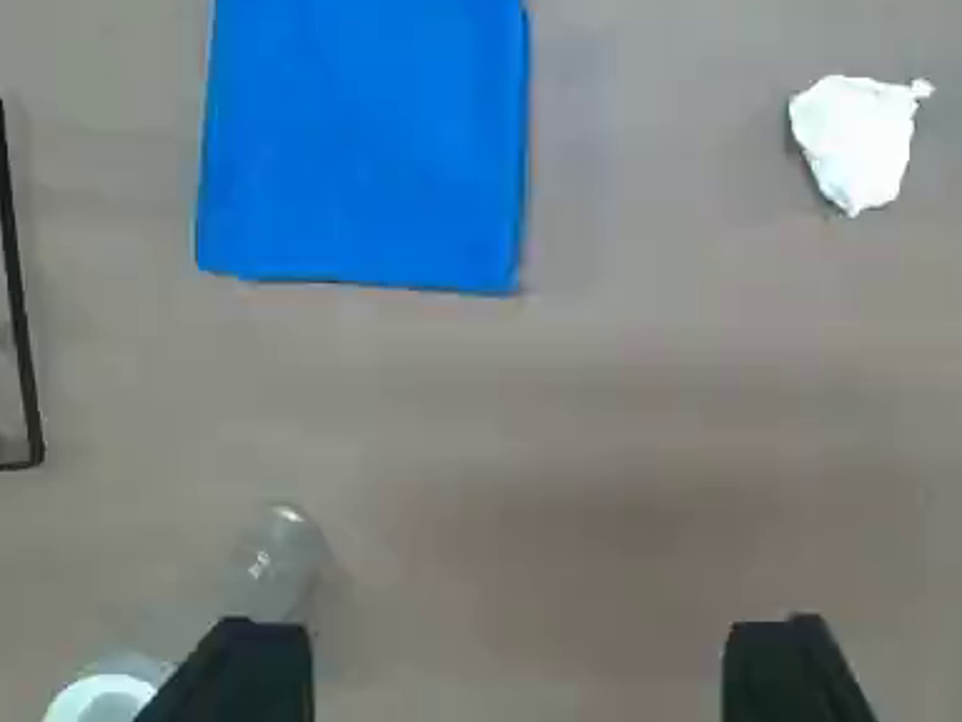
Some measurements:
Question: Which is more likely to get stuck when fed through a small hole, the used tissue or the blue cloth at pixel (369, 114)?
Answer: The blue cloth

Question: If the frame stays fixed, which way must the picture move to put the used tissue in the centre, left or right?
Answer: Left

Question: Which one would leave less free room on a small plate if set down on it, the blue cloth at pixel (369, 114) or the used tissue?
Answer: The blue cloth

